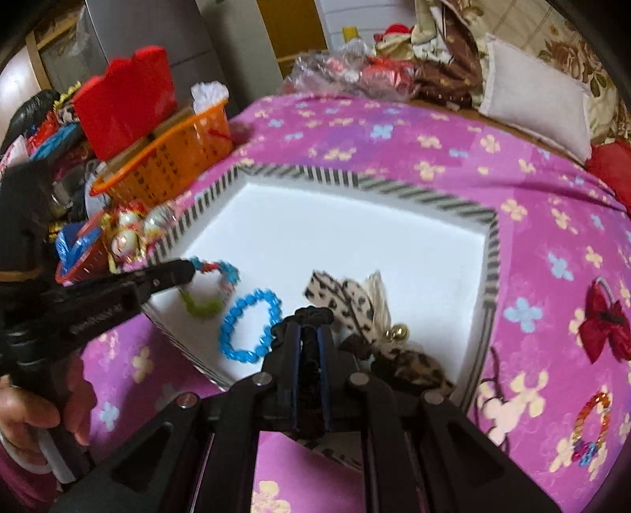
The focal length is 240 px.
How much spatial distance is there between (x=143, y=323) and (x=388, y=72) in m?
0.84

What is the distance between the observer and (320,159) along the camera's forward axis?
0.34m

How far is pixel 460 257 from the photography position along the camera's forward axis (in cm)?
18.5

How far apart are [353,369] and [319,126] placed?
47.7cm

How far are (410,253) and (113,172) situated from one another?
467mm

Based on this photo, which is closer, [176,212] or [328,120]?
[176,212]

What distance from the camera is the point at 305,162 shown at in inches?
13.69

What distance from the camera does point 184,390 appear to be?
0.579 feet

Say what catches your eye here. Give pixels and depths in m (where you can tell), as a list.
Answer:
- leopard bow (355, 304): 0.165 m
- striped tray (367, 184): 0.232 m
- black scrunchie (310, 316): 0.137 m
- multicolour bead bracelet (213, 286)
- blue bracelet (251, 326)
- red bow (605, 320)

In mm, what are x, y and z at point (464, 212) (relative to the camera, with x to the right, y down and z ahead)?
(150, -54, 186)

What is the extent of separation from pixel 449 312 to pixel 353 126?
0.39 meters

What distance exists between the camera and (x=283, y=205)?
0.28 metres

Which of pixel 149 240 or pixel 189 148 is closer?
pixel 149 240

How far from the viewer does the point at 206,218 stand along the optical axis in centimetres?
29.7

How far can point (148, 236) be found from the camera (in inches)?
11.60

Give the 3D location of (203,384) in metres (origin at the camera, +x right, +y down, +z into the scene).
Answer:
(-0.087, 0.098, 0.177)

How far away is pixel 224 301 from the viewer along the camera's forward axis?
0.22 metres

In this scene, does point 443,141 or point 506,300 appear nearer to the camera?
point 506,300
